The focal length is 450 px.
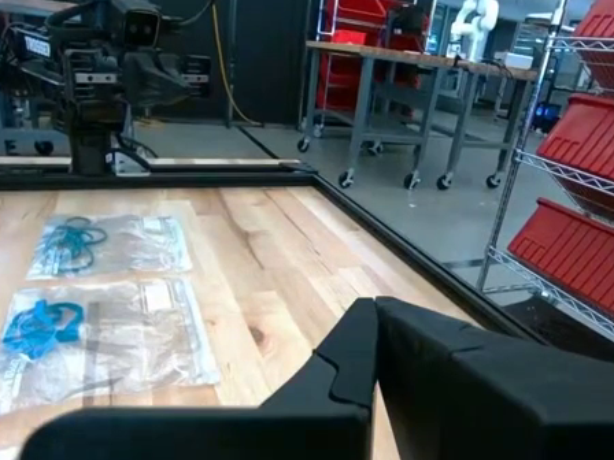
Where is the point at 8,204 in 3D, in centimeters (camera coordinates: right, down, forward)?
(-38.1, -3.2, 58.4)

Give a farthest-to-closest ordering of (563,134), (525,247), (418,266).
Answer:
(525,247) > (563,134) > (418,266)

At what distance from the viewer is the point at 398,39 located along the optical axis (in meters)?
3.78

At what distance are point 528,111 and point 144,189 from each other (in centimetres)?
115.6

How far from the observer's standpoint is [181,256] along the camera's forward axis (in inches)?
20.00

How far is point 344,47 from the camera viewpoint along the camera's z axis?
3.37m

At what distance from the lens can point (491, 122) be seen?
4760mm

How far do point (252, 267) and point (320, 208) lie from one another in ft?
0.74

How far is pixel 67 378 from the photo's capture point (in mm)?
324

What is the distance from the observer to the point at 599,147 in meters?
1.18

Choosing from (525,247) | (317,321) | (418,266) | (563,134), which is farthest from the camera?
(525,247)

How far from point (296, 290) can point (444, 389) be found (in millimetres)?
410

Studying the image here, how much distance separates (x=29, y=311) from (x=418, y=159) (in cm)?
361.4

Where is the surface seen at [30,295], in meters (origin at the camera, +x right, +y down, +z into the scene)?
(-0.248, 0.059, 0.408)

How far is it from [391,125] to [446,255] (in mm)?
1980

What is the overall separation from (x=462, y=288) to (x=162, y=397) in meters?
0.33

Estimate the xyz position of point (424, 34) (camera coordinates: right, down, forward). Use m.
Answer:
(0.974, -1.615, 3.641)

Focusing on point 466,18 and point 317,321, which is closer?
point 317,321

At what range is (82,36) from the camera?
1.814 feet

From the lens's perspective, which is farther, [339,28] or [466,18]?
[339,28]

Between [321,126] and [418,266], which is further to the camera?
[321,126]

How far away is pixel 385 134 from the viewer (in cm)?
365.5

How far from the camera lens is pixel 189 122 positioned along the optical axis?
13.857ft
